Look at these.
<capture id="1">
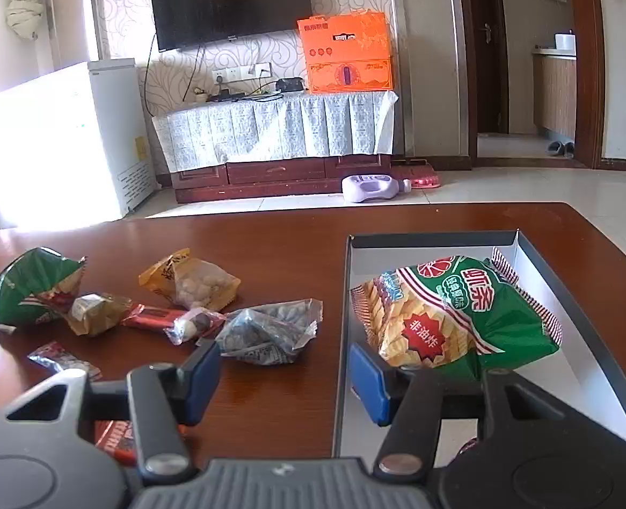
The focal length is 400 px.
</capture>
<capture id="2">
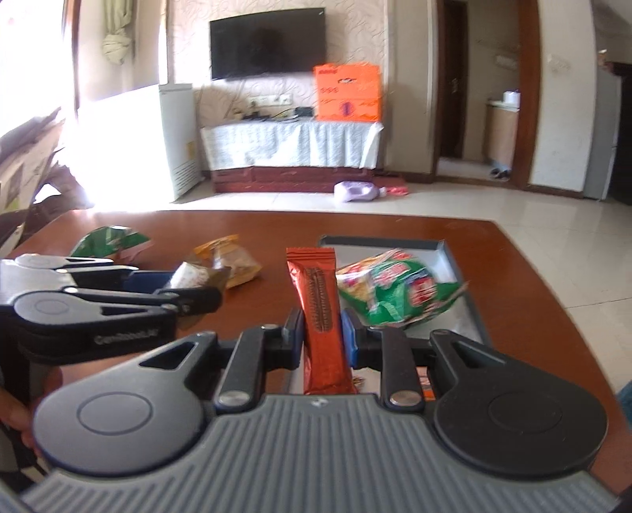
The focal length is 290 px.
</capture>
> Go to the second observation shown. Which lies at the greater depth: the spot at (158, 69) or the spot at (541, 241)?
The spot at (158, 69).
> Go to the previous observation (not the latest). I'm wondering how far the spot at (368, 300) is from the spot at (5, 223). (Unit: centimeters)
159 cm.
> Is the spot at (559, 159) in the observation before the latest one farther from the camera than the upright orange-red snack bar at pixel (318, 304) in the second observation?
Yes.
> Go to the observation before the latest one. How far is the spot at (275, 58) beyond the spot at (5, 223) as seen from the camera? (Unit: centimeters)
90 cm.
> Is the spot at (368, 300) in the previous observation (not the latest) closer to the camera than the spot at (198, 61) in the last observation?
Yes.
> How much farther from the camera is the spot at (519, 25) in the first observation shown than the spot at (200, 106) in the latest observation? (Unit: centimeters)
73 cm.
